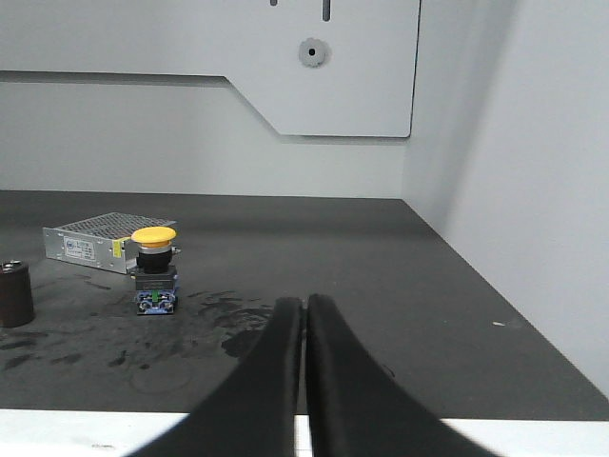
[request] How far is point (359, 205) from me, looking through this camera? Answer in mm. Tell me briefly.
[reply] The depth is 920 mm.
[request] How far is point (18, 385) from me, looking through this camera? Answer in mm. Tell me briefly.
[reply] The depth is 330 mm.
[request] How far is point (381, 170) from me, looking through this camera? Answer in mm. Tell me briefly.
[reply] The depth is 990 mm.
[request] How far is the grey wall at (532, 171) from me, looking through this camera? Answer in mm. Tell me briefly.
[reply] The depth is 457 mm.
[request] How far is point (78, 136) from me, looking through this camera? Answer in mm. Tell me briefly.
[reply] The depth is 971 mm.
[request] How far is point (102, 389) from me, looking through this camera? Answer in mm. Tell me briefly.
[reply] The depth is 328 mm.
[request] Which has the lower depth value, point (63, 307) or point (430, 149)? Tell me briefly.
[reply] point (63, 307)
